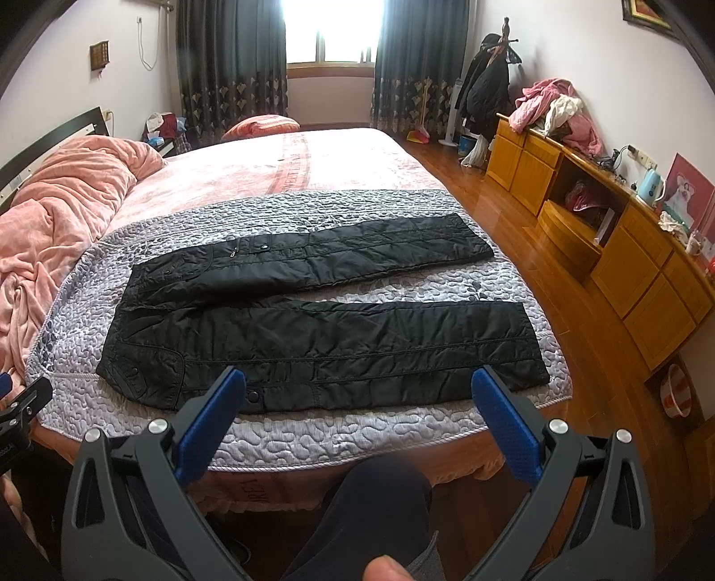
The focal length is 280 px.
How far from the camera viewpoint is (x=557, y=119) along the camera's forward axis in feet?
4.365

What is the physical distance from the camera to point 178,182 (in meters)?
1.044

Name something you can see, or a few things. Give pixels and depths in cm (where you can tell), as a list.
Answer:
- grey quilted cover (366,429): 42.1 cm
- bunched pink blanket (53,201)
- wooden cabinet (625,250)

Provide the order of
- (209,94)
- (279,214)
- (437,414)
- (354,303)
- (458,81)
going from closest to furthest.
(437,414)
(354,303)
(279,214)
(209,94)
(458,81)

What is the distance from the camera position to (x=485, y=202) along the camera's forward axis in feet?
6.800

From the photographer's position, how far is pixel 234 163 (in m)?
1.171

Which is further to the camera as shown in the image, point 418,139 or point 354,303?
point 418,139

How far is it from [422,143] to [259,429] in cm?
364.7

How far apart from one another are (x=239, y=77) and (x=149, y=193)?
235.9cm

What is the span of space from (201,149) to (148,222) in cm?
91.9

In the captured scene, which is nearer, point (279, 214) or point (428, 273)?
point (428, 273)

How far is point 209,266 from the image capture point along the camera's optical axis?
24.19 inches

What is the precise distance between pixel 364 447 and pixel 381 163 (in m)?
1.158

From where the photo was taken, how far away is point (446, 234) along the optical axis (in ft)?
2.563

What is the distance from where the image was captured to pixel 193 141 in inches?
98.17

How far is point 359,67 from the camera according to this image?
99.59 inches

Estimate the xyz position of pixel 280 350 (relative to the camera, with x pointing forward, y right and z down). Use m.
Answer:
(0.499, -0.144, 0.108)

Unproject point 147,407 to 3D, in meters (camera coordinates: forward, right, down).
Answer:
(0.382, -0.405, 0.222)
